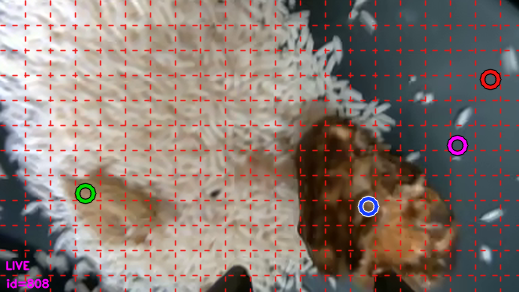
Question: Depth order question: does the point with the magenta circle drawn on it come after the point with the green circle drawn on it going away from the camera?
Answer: Nope

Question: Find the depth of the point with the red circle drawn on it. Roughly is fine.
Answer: Looks like 101mm.

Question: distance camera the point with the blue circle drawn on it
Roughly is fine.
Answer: Looks like 91mm.

